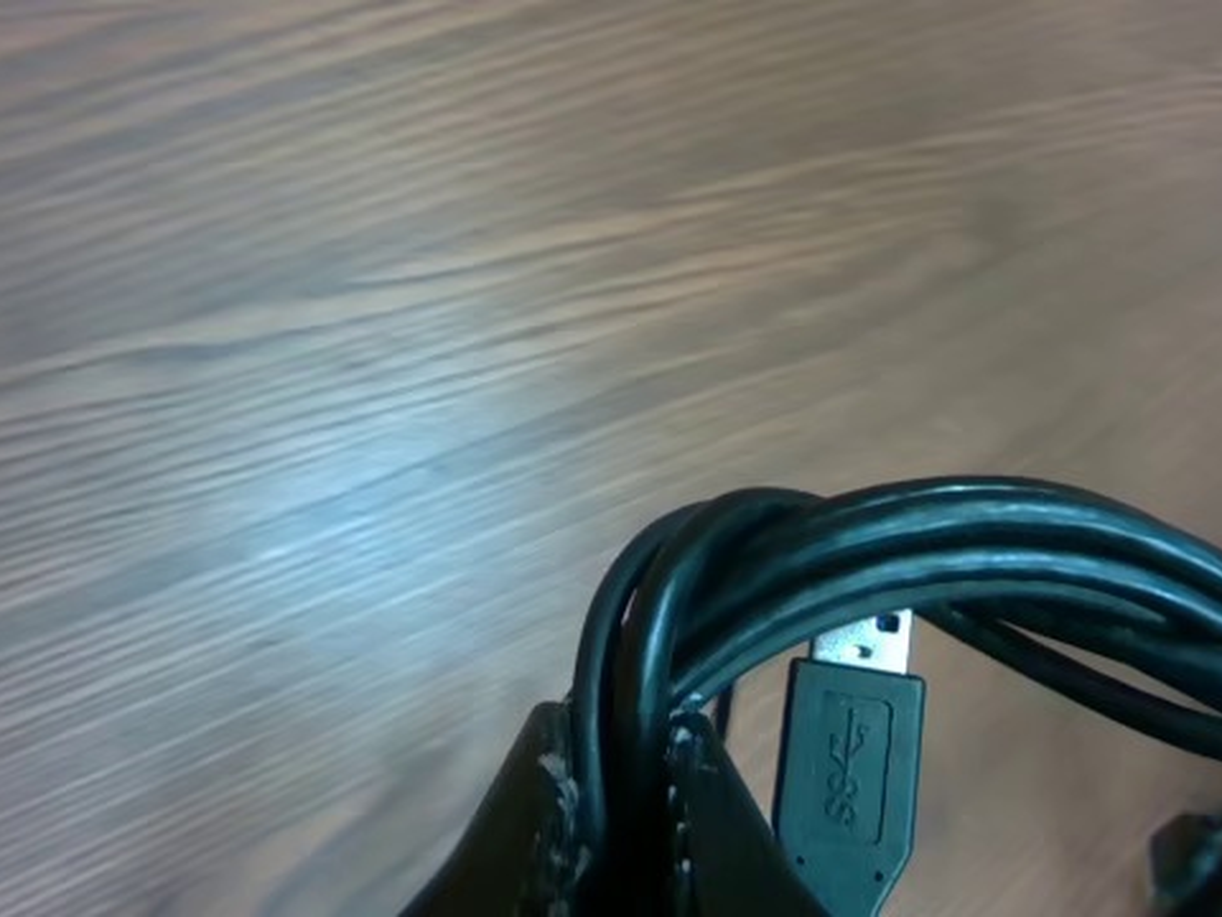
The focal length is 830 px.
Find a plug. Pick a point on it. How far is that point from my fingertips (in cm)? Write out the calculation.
Where the fingertips would meet: pixel (630, 753), depth ~ 9.5 cm
Plug: pixel (854, 701), depth ~ 10.0 cm
Ahead = object depth - fingertip depth = 10.0 - 9.5 = 0.5 cm
Right of the fingertips ~ 2.7 cm
Down from the fingertips ~ -0.4 cm
Distance = sqrt(ahead**2 + right**2 + down**2) = sqrt(0.5**2 + 2.7**2 + (-0.4)**2) = 2.8 cm
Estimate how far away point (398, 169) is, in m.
0.316
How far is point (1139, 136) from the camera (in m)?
0.499
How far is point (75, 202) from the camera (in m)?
0.271
